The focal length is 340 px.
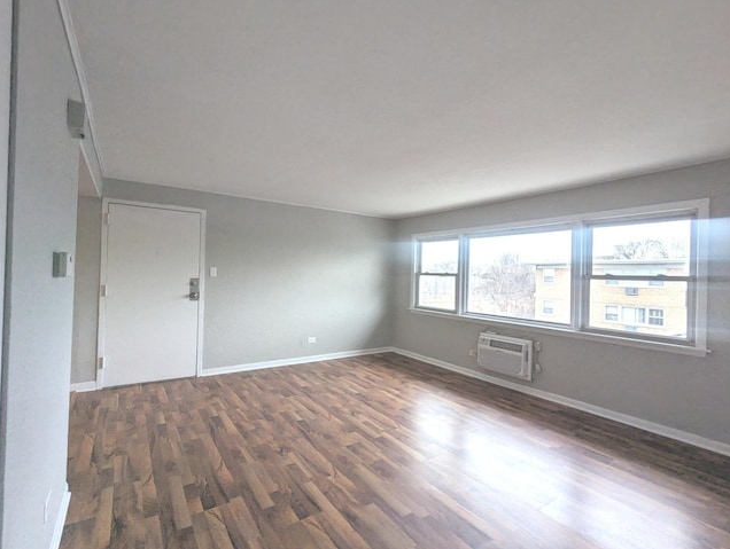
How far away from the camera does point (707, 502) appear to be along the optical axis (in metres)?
2.07

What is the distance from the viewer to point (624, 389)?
10.5 feet

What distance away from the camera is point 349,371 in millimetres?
4655

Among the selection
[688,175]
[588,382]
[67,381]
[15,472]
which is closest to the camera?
[15,472]

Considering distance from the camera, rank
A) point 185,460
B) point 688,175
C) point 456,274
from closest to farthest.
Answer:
point 185,460, point 688,175, point 456,274

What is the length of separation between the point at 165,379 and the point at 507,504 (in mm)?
3810

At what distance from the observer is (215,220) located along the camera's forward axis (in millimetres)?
4361

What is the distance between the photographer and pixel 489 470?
7.77 feet

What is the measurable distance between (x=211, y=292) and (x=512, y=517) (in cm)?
383

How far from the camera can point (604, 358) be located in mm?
3360

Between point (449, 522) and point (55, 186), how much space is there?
8.08 feet

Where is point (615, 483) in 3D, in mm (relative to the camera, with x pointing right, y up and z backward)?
(1645, -1370, -2261)

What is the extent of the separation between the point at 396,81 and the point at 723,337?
3197 millimetres

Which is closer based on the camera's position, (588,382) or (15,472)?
(15,472)

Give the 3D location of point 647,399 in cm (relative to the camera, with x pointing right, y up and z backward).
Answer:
(252, -111, -307)

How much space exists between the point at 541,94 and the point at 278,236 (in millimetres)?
3702

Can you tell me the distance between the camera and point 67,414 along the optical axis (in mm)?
1910

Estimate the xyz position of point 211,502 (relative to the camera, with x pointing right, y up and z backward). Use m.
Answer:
(-0.88, -1.31, -1.97)

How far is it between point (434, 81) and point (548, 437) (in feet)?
9.37

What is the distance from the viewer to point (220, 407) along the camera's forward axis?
3344 mm

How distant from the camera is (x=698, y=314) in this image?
282 centimetres

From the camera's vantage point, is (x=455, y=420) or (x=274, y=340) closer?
(x=455, y=420)

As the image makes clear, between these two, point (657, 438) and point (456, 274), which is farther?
point (456, 274)
